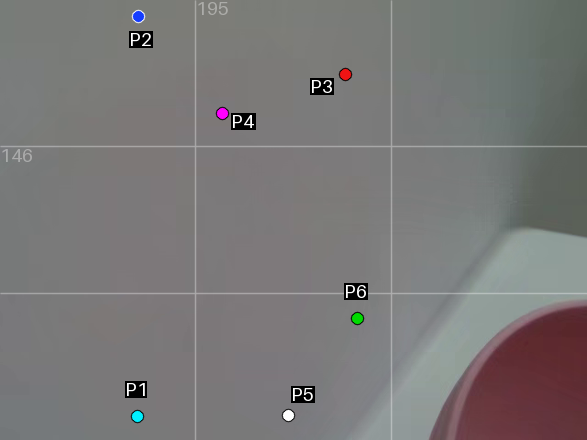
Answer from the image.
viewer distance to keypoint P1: 27.9 cm
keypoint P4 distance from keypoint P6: 22.4 cm
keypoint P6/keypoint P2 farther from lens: keypoint P6
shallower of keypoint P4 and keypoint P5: keypoint P4
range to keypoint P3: 36.1 cm
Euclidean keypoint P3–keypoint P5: 23.5 cm
